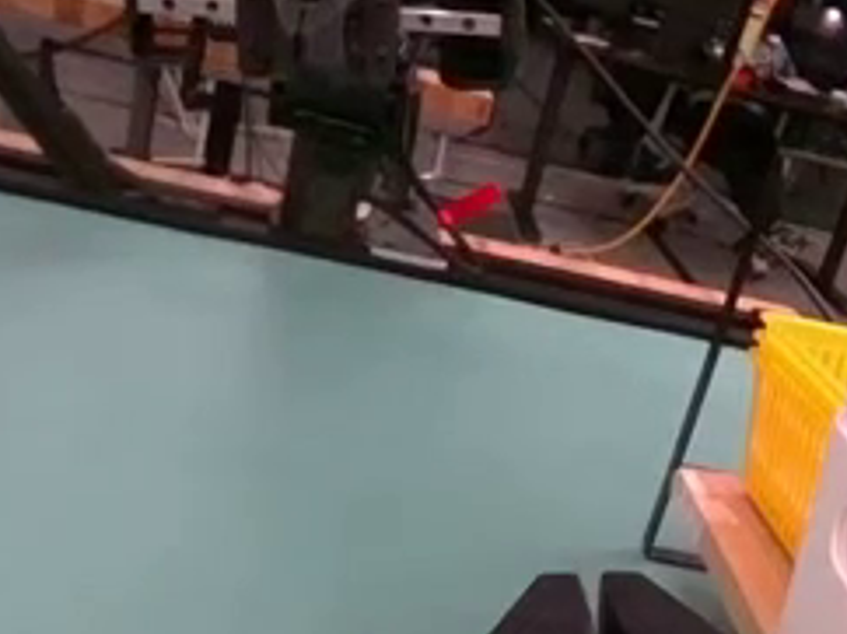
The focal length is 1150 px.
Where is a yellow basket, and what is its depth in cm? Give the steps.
Pixel: (806, 355)
Opposite edges: (759, 504), (820, 325)
Apparent size = √((820 - 759)² + (504 - 325)²) = 189 px
Actual size ≈ 7.4 cm
Distance from the camera = focal length × actual size / apparent size = 1150 × 7.4 / 189 = 45.0 cm
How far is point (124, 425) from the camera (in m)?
0.480
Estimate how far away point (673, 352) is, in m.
0.751
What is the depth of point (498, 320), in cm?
72.4
